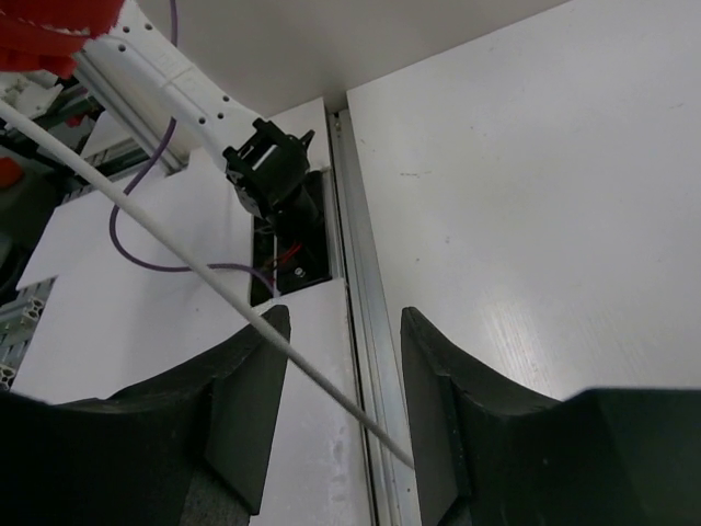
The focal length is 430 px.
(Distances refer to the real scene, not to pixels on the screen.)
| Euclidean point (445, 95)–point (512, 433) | 0.66 meters |
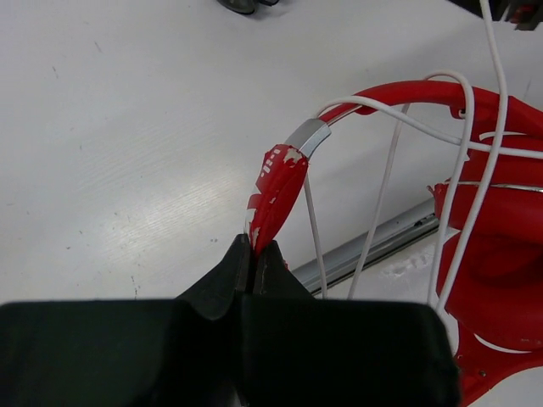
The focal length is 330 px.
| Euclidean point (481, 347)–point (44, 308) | 0.22 meters |
